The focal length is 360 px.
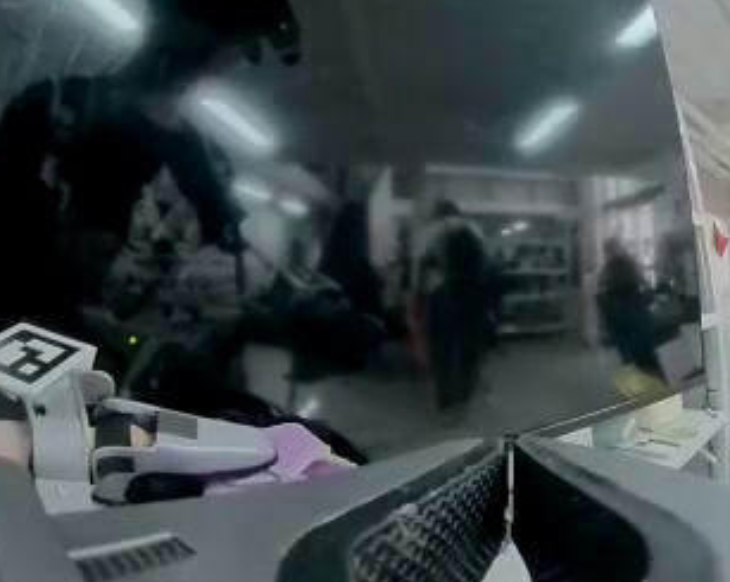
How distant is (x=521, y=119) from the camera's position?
29.0 cm

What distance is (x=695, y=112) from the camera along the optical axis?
1911 millimetres

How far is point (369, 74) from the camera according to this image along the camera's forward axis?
0.905ft

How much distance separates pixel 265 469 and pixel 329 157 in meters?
0.217

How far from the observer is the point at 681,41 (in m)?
1.563

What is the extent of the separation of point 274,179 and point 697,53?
3372 mm

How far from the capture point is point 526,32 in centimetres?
29.1

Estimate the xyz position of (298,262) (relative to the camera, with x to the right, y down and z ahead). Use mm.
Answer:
(-49, -20, 274)

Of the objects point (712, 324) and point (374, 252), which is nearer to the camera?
point (374, 252)

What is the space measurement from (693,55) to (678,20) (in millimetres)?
518

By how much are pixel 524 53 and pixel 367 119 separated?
18.2 centimetres

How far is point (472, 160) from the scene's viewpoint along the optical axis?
28.6 centimetres

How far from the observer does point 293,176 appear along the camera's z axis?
273mm

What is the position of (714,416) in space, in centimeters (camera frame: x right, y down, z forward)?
(136.5, 58.4, 97.1)

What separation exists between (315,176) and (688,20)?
2.964 metres

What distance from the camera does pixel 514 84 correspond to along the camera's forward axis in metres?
0.289

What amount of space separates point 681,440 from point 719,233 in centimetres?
120.0

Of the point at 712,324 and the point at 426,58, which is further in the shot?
the point at 712,324

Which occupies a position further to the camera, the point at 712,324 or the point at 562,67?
the point at 712,324

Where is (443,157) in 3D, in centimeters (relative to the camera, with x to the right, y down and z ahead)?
(6.0, -11.1, 28.3)

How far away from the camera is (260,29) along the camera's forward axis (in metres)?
0.267
